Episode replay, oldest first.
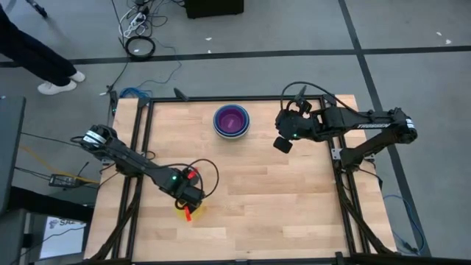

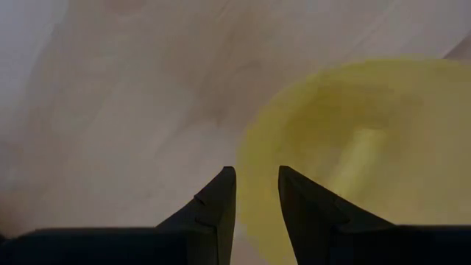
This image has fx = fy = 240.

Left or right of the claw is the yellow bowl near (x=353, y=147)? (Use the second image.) Right
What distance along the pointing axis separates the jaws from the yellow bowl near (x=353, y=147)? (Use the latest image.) 46 mm
